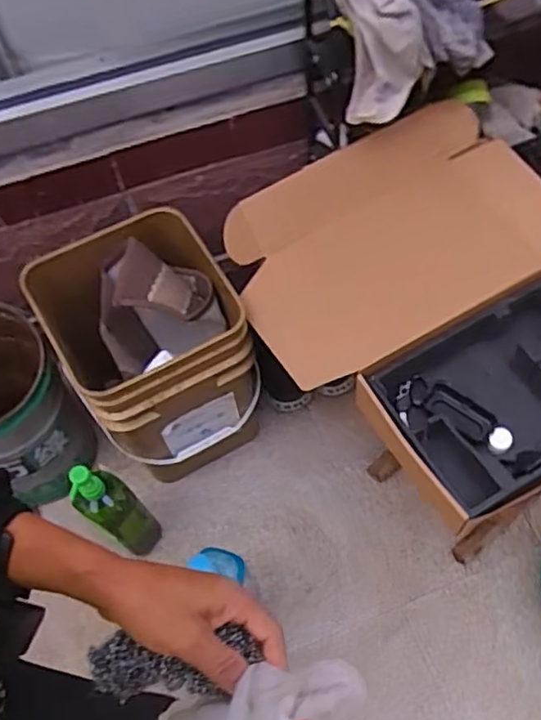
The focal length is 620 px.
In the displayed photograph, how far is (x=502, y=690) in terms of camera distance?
2.999 feet

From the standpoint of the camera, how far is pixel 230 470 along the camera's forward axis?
1208 mm

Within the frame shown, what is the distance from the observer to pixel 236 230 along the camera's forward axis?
3.294ft

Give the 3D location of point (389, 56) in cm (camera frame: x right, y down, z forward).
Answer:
(16.9, -37.9, 94.1)

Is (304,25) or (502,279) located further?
(304,25)

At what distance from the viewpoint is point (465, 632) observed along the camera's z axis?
98.2 centimetres

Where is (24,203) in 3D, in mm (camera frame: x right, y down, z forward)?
(-371, -214, 1115)

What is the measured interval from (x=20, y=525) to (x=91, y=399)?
599 mm

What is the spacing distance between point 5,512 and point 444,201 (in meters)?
0.897

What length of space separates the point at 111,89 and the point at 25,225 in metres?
0.259

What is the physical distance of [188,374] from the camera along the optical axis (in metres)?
0.969

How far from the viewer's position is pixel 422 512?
1.105m

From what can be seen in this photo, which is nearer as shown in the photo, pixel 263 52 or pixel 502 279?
pixel 502 279

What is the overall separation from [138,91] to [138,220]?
0.169 metres

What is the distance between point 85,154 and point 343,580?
799mm

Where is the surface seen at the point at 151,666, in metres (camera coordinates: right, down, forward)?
(-0.073, 0.185, 0.346)

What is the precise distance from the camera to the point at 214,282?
103.1 centimetres

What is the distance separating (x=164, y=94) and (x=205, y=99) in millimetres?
61

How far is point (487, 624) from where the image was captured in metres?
0.981

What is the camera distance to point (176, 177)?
1.164m
